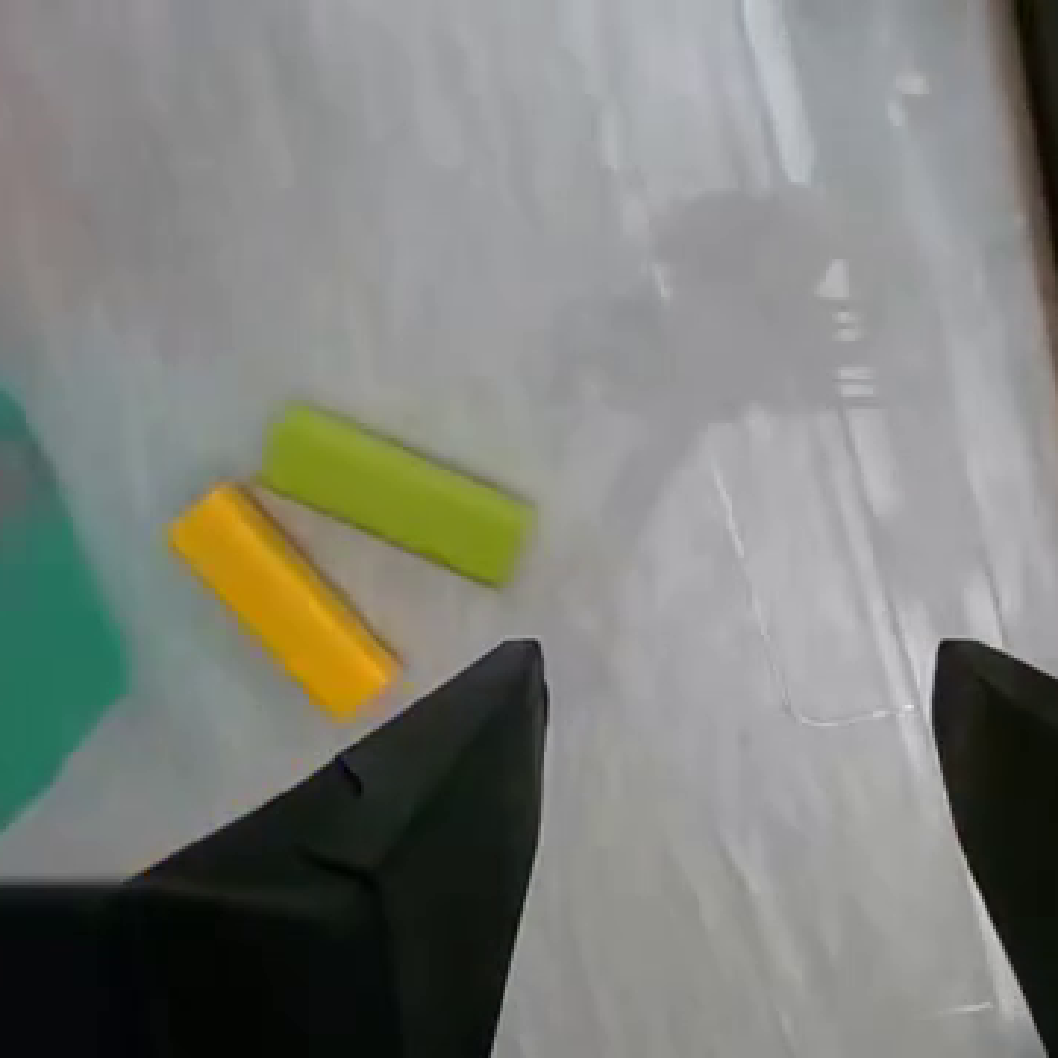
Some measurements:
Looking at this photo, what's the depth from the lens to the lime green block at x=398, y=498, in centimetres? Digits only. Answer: 27
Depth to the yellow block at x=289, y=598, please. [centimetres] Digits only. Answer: 28
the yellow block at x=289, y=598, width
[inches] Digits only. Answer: 1
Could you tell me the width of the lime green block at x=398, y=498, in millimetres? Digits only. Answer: 29
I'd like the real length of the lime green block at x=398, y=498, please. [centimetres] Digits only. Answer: 8
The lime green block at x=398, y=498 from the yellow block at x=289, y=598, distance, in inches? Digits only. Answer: 2
